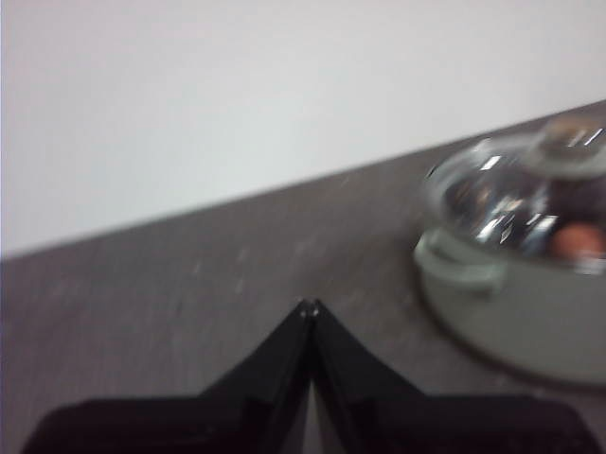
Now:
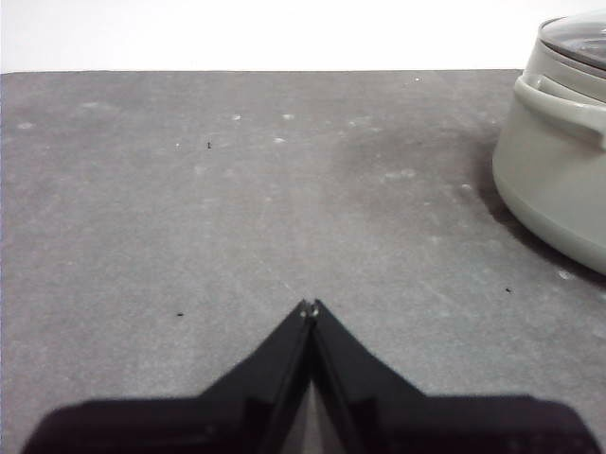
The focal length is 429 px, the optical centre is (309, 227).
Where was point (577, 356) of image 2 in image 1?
out of view
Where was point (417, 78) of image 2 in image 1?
[345, 181]
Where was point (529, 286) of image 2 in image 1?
hidden
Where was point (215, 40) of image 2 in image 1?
[160, 191]
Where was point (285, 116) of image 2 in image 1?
[240, 257]
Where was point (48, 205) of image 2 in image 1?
hidden
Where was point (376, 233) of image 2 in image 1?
hidden
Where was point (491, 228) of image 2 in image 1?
[434, 344]
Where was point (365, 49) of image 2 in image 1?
[294, 164]
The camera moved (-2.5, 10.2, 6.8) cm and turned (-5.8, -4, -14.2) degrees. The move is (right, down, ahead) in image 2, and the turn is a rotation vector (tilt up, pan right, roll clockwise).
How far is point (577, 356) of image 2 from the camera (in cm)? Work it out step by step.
In image 1: out of view, so can't triangulate
Depth by eye: about 25.4 cm
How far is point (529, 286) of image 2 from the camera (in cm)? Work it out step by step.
In image 1: hidden, so can't triangulate
Depth by eye: about 30.1 cm
